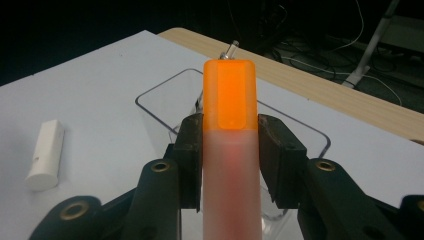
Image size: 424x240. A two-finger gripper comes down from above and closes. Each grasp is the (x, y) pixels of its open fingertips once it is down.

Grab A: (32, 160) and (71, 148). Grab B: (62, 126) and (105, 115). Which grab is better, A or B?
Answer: A

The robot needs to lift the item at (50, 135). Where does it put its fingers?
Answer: [[24, 162], [79, 144]]

